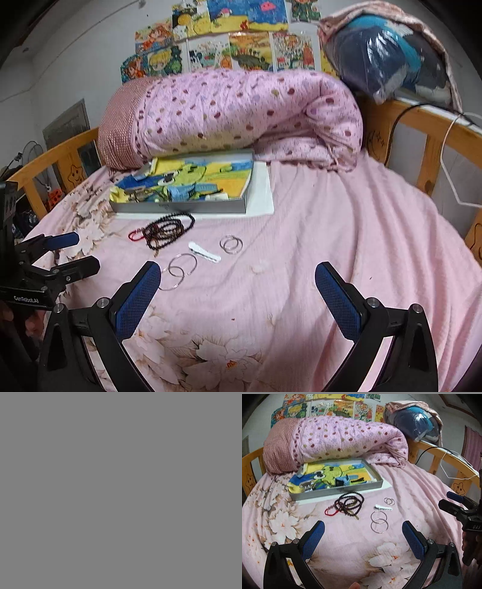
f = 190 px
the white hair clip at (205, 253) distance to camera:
267 millimetres
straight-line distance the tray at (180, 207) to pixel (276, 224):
186 millimetres
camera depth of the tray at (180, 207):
352 millimetres
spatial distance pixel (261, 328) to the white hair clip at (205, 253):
139 millimetres
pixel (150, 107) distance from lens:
500 millimetres
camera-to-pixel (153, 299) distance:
205 millimetres
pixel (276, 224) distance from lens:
294 millimetres
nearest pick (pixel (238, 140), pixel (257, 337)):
pixel (257, 337)
